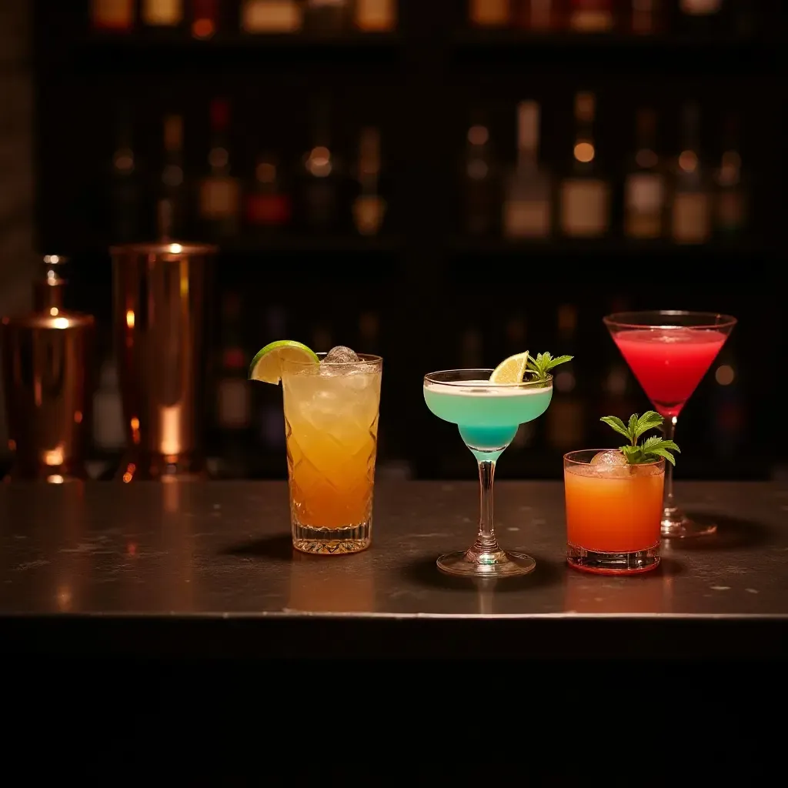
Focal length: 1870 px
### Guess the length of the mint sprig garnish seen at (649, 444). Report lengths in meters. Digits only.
0.07

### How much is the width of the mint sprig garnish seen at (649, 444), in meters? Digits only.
0.04

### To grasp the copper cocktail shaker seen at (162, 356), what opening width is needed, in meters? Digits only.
0.09

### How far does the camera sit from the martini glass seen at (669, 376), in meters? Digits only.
1.65

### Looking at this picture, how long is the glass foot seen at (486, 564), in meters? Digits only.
0.08

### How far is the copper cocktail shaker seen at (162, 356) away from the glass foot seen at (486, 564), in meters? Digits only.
0.53

